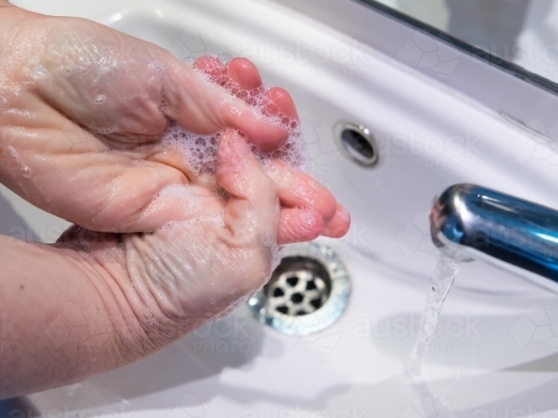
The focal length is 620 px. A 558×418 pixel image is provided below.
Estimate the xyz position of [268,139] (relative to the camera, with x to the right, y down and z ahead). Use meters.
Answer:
(-0.01, -0.04, 0.38)

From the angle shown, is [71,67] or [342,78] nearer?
[71,67]

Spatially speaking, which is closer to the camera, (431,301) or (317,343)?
(431,301)

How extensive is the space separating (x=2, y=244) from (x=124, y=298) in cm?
7

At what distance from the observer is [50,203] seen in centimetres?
36

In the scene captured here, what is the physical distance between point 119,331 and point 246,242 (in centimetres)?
9

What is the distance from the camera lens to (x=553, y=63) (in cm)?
42

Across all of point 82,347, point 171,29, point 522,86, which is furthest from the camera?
point 171,29

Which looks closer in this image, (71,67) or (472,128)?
(71,67)

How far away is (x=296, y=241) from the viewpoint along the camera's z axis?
37 cm

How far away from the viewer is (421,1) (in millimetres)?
457

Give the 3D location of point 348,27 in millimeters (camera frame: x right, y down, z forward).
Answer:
(53, -138, 470)

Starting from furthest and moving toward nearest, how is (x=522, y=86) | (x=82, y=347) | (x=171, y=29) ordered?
(x=171, y=29) → (x=522, y=86) → (x=82, y=347)

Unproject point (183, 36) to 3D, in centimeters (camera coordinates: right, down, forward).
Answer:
(-8, -14, 49)

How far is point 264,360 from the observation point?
466 millimetres

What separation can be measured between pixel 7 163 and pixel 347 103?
232 millimetres

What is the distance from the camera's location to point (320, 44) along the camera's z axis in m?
0.47

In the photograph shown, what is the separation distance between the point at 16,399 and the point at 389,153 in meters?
0.29

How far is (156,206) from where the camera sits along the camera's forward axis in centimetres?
38

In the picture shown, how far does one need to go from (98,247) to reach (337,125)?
0.64ft

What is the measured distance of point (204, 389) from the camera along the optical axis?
0.44 metres

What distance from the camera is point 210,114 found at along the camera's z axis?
38 cm

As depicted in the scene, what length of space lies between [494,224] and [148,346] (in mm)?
213
